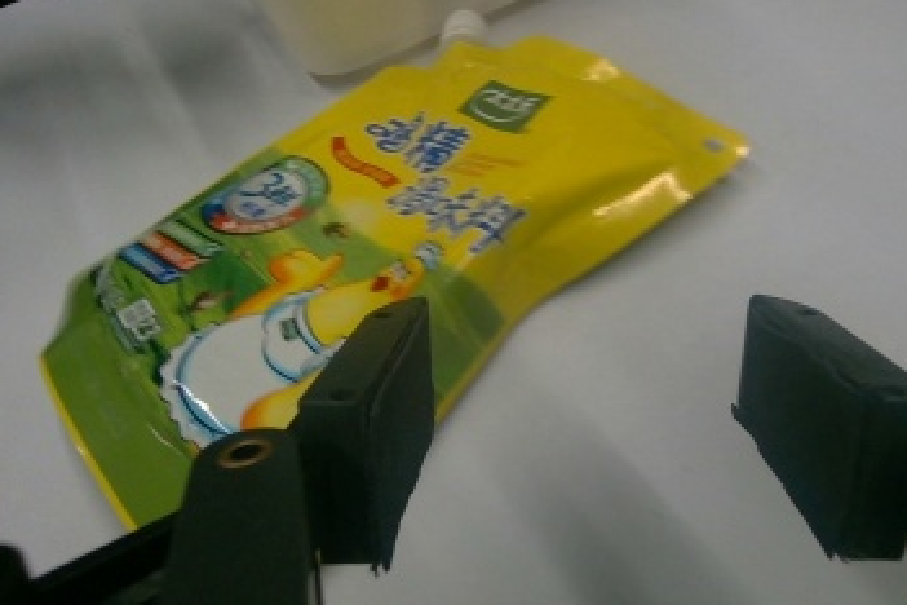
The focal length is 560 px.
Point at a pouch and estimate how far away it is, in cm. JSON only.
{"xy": [381, 228], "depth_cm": 17.5}
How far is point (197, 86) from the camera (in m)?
0.27
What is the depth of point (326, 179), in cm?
19.7
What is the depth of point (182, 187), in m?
0.23
